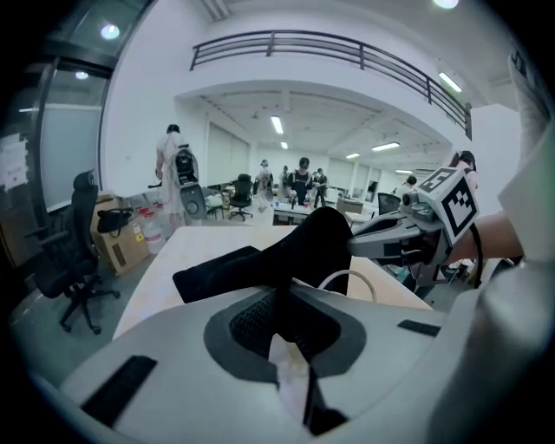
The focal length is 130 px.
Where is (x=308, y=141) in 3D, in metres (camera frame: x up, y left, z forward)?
(3.120, -1.123, 4.703)

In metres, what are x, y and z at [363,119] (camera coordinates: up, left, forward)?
(2.316, -1.917, 2.254)

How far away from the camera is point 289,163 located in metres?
5.304

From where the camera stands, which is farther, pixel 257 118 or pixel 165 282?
pixel 257 118

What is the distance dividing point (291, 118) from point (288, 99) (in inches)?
46.11

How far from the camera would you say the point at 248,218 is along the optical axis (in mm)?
3401

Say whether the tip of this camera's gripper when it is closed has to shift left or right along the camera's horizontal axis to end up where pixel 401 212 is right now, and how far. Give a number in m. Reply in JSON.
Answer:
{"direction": "right", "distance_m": 0.189}

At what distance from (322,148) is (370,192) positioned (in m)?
2.945

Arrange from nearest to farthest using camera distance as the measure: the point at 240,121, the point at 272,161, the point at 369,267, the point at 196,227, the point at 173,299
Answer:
the point at 173,299
the point at 369,267
the point at 196,227
the point at 240,121
the point at 272,161

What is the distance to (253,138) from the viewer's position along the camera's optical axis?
16.098ft

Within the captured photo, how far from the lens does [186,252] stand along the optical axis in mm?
343

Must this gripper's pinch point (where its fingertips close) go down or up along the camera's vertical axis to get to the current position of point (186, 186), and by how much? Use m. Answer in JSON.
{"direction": "up", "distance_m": 0.444}

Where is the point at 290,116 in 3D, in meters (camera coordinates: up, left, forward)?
(2.745, -0.266, 2.939)

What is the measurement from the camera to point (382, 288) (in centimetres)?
29.3

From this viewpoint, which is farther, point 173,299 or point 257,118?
point 257,118

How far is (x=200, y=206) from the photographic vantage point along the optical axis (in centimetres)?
150.2

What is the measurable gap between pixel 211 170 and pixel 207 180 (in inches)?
12.72

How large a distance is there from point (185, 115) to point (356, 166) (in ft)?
19.469

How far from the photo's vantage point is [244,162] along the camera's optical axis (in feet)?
17.947

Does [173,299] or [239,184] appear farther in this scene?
[239,184]

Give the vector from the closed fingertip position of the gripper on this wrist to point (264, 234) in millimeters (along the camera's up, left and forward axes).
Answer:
(-6, 73, 421)

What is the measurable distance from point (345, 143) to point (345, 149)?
0.574 metres

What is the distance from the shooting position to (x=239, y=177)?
3357 millimetres

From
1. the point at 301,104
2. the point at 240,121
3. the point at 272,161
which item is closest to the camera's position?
the point at 301,104

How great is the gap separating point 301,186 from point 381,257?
85.49 inches

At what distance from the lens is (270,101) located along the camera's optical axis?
2.276 meters

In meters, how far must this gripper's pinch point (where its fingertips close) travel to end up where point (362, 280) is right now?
0.339
